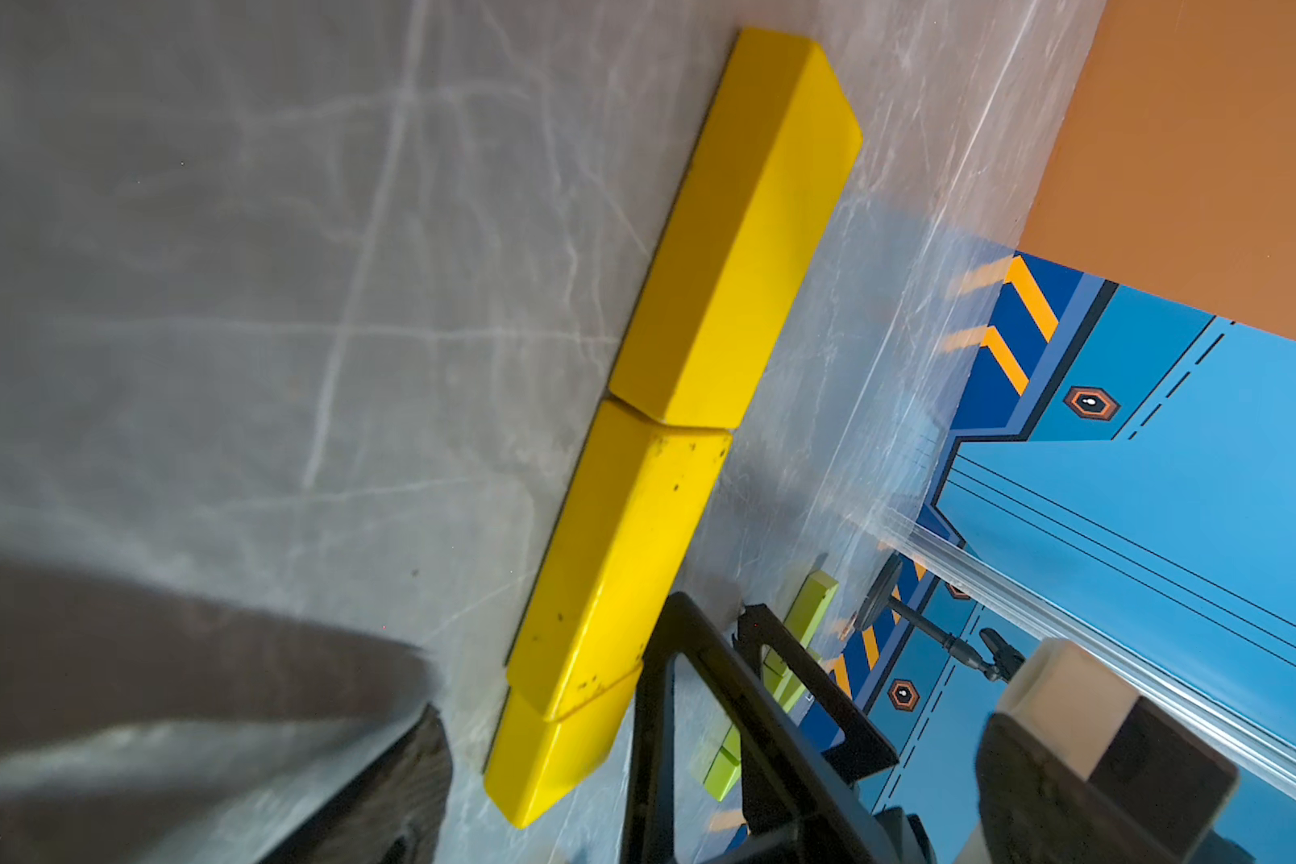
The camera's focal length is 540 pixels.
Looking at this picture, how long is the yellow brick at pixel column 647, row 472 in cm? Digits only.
6.0
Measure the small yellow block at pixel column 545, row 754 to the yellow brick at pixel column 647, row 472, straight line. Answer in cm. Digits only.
6.3
